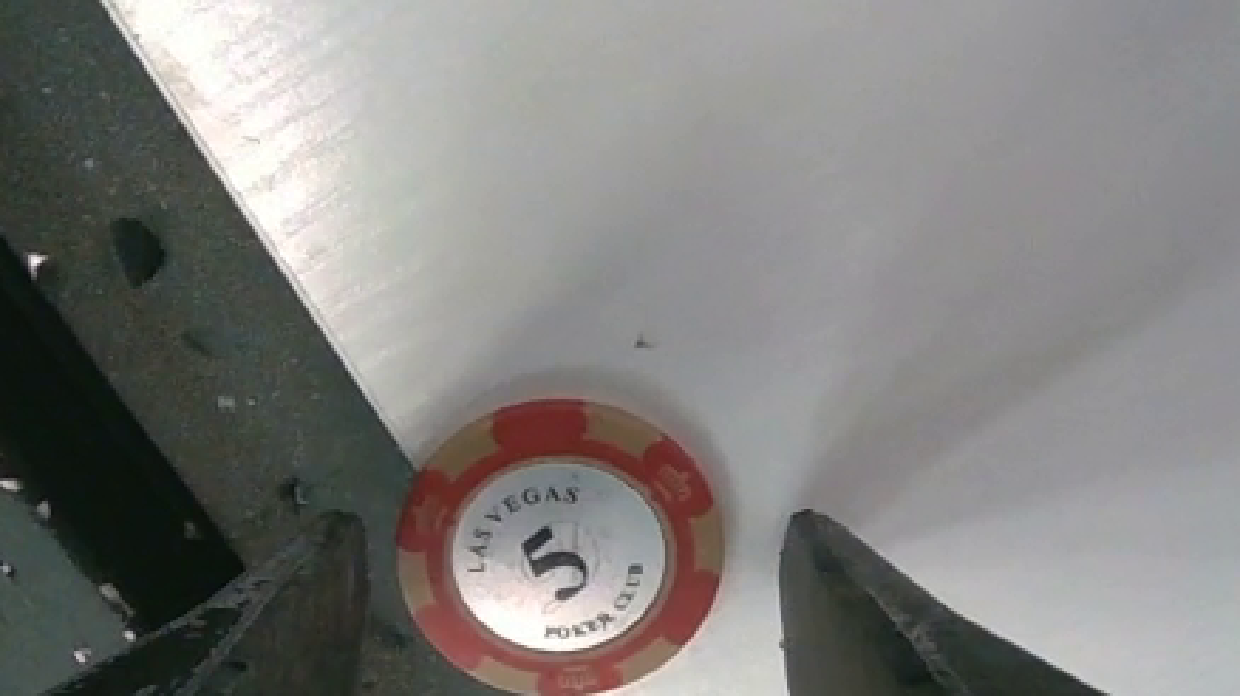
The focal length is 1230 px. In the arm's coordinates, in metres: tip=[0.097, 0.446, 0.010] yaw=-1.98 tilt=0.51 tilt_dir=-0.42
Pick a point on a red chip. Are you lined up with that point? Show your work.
Red chip: pixel (556, 536)
Spot straight below the gripper: (575, 534)
Offset right in the image ≈ -0.002 m
Offset up in the image ≈ 0.000 m
Image right, in the arm's axes = (cos(yaw), sin(yaw)) = (cos(-1.98), sin(-1.98)) = (-0.398, -0.917)
Image up, in the arm's axes = (-sin(yaw), cos(yaw)) = (0.917, -0.398)
Move = offset right · image right + offset up · image up = -0.002 · (-0.398, -0.917) + 0.000 · (0.917, -0.398) = (0.001, 0.002) m
Goal = tip + move = (0.097, 0.446) + (0.001, 0.002) = (0.098, 0.448) m
Length of the move = √(0.001² + 0.002²) = 0.002 m
Lined up (within 0.02 m)? 0.002 < 0.02, so yes
